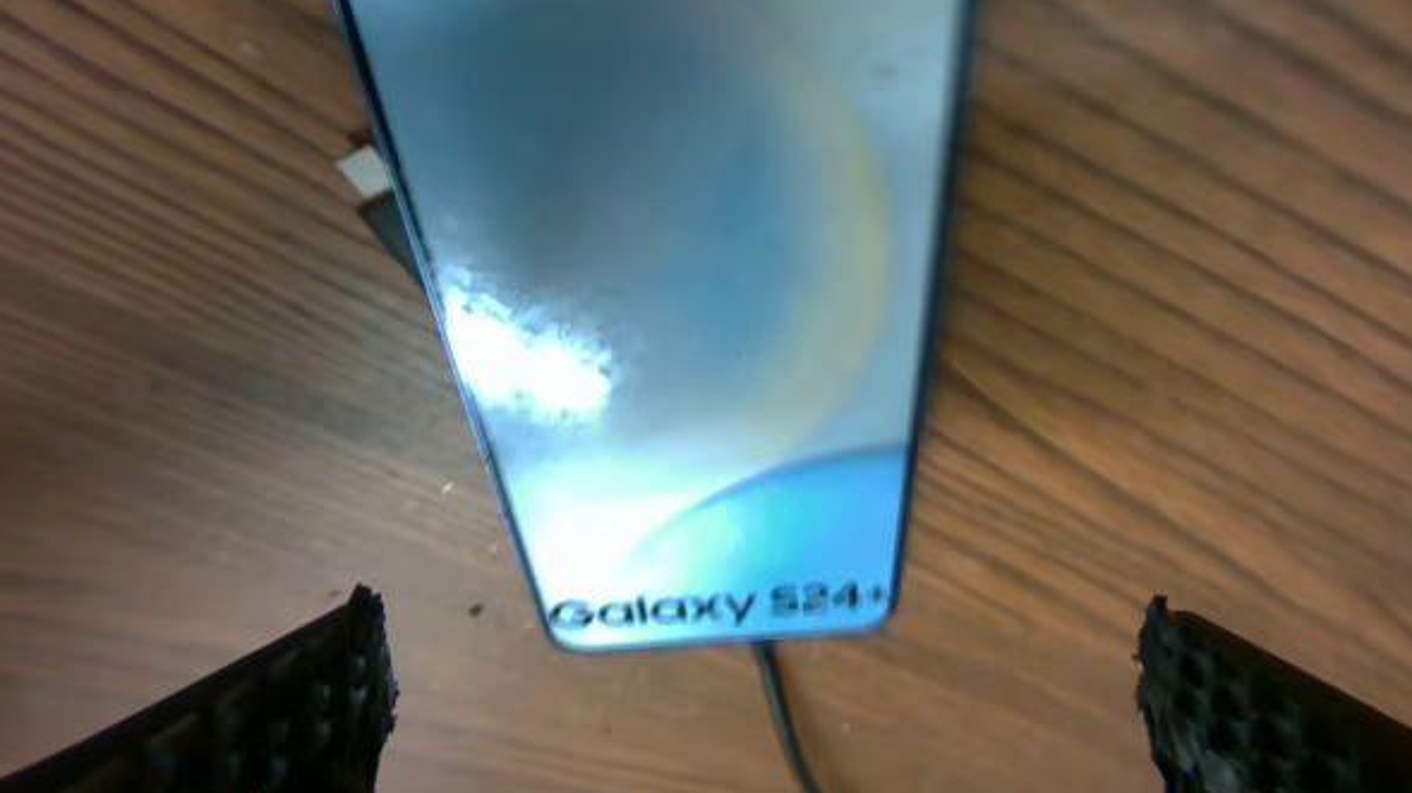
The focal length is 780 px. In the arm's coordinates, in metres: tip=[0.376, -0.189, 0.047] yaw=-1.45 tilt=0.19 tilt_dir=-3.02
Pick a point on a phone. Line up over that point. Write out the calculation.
Phone: at (665, 104)
Spot straight below the gripper: (761, 418)
Error right in the picture ≈ -0.013 m
Error up in the picture ≈ 0.052 m
Picture right, in the arm's axes = (cos(yaw), sin(yaw)) = (cos(-1.45), sin(-1.45)) = (0.121, -0.993)
Picture up, in the arm's axes = (-sin(yaw), cos(yaw)) = (0.993, 0.121)
Move = error right × picture right + error up × picture up = -0.013 × (0.121, -0.993) + 0.052 × (0.993, 0.121) = (0.050, 0.019) m
New position = tip + move = (0.376, -0.189) + (0.050, 0.019) = (0.426, -0.170) m
Length of the move = √(0.050² + 0.019²) = 0.053 m
Lined up before moving (within 0.02 m)? 0.053 ≥ 0.02, so no
